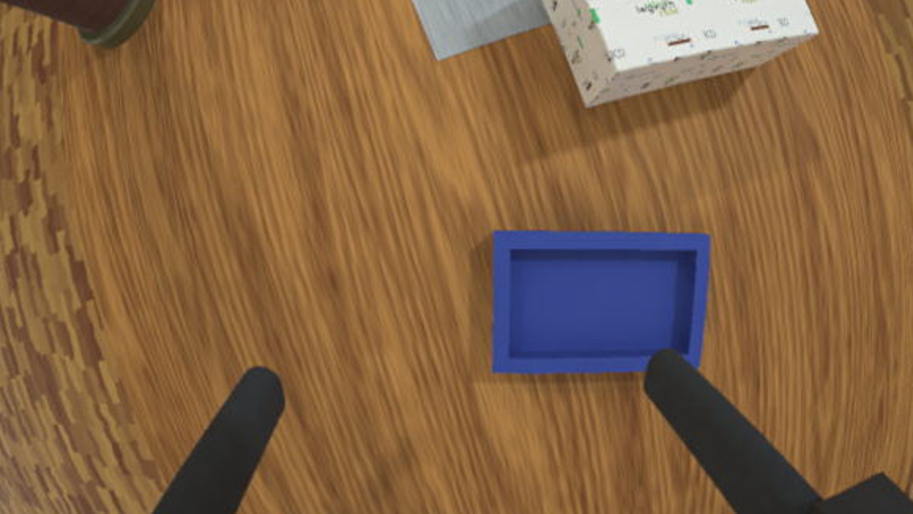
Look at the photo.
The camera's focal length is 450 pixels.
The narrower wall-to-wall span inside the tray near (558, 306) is 61 millimeters.
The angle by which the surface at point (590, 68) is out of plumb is 0°.
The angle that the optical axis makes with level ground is 83°.
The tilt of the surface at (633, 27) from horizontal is 0°.
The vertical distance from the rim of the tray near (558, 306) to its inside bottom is 13 millimeters.
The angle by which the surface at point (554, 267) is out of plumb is 90°.
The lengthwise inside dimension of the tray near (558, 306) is 108 millimeters.
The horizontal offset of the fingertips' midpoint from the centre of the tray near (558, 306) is 69 millimeters.
